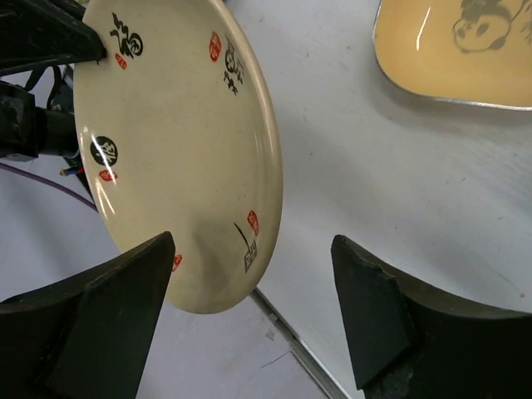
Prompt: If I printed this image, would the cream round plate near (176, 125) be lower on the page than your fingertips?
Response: No.

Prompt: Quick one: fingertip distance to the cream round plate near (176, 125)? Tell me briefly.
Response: Close to 2.6 inches.

